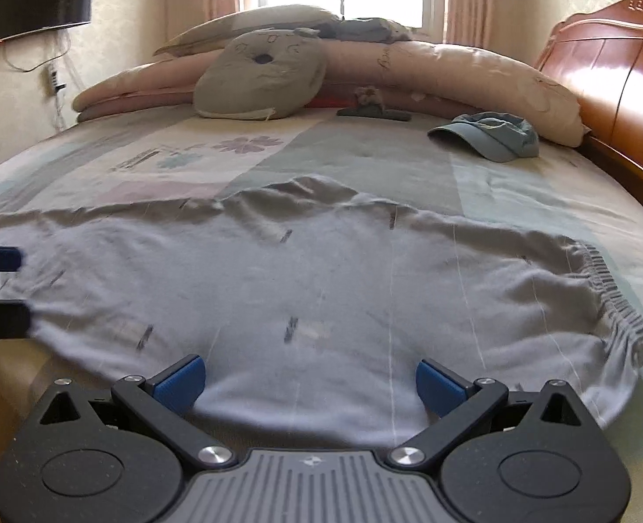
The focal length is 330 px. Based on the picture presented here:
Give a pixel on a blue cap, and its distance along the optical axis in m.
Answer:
[490,135], 0.496 m

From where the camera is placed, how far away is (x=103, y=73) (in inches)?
63.02

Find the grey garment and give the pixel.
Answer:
(324, 282)

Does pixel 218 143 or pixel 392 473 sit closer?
pixel 392 473

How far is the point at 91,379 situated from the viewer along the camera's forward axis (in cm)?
13.2

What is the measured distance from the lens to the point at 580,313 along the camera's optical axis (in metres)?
0.159

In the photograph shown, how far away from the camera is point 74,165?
0.467 metres

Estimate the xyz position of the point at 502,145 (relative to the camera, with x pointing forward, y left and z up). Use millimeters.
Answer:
(494, -322, 212)

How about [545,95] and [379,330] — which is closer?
[379,330]

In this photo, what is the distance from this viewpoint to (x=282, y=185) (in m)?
0.278

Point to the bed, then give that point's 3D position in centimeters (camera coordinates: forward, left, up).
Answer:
(368,159), at (41.0, -6.0, 13.3)

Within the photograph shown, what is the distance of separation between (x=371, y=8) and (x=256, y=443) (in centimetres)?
280.4

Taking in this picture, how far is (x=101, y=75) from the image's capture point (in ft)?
5.203

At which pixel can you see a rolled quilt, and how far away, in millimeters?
(455,71), 687 millimeters

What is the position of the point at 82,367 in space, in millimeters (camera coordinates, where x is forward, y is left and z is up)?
(136, 130, -55)

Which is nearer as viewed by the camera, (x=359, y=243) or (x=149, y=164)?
(x=359, y=243)

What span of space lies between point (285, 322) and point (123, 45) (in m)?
2.622

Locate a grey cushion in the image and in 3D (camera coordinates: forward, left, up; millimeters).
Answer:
(258, 78), at (645, 138, 414)

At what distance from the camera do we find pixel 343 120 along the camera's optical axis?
2.049 feet

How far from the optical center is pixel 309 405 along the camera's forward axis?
5.08 inches

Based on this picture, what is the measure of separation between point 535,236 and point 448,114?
676 mm

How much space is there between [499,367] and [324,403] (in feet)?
0.301
